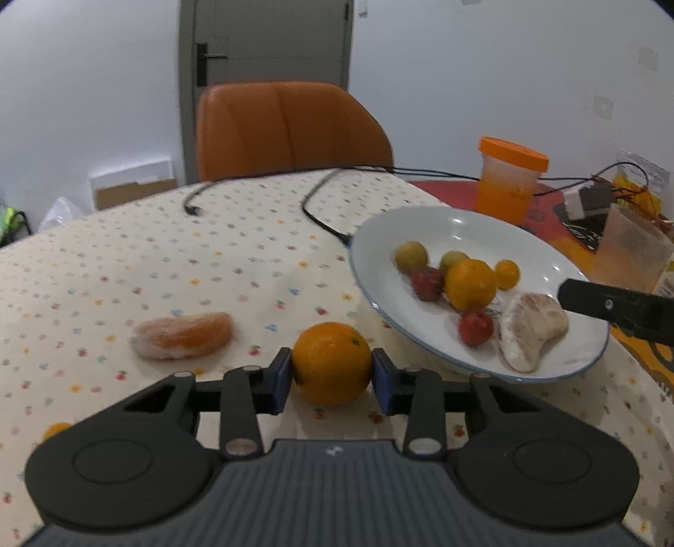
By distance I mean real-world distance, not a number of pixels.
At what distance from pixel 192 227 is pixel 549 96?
883mm

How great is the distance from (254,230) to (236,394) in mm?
248

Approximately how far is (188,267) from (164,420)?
0.210 meters

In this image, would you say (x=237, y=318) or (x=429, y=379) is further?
(x=237, y=318)

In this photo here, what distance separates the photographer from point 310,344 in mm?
132

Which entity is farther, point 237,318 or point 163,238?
point 163,238

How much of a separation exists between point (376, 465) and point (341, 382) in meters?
0.074

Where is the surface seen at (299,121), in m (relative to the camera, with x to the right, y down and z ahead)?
(-0.073, -0.342, 0.610)

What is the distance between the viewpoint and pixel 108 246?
0.898 feet

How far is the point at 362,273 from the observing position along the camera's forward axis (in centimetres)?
19.5

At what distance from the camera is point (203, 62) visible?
1.125m

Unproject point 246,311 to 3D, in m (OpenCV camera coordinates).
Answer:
(-0.060, 0.021, 0.209)

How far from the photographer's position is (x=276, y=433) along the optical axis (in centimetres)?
13.9

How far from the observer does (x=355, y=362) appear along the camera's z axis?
0.424 ft

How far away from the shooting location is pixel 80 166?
1111mm

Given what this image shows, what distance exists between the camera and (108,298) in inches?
8.25

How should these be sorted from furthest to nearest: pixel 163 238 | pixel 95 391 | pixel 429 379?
pixel 163 238 → pixel 95 391 → pixel 429 379

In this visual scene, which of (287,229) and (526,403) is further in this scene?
(287,229)

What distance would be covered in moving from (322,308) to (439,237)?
135 mm

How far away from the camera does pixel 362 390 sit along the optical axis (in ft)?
0.445

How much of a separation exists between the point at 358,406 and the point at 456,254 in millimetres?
142

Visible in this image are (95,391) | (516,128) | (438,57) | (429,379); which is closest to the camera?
(429,379)

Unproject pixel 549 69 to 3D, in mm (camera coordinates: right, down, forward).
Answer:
(570, -562, 534)
